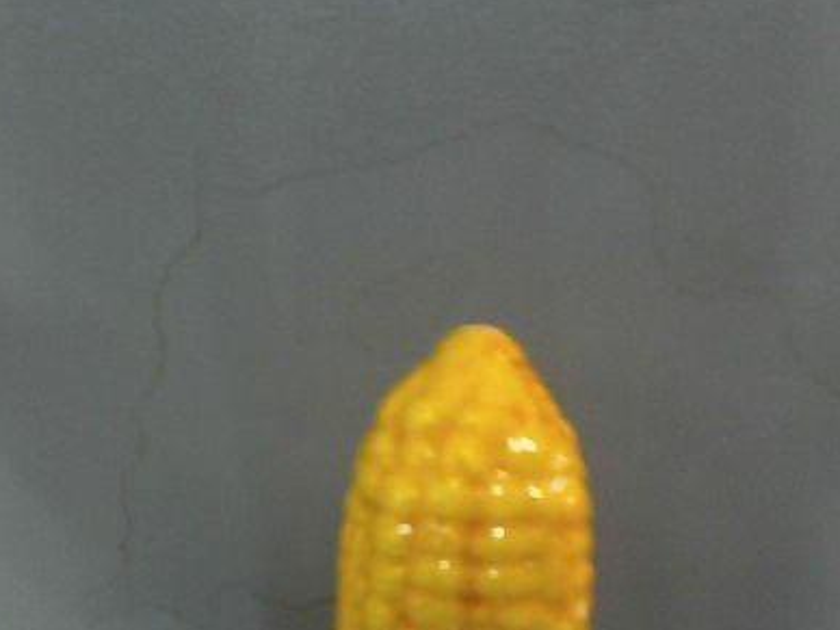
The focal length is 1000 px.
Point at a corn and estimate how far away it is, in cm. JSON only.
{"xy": [468, 576], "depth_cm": 12.4}
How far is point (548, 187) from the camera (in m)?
0.155
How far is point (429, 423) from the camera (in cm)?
13.1
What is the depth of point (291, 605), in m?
0.167
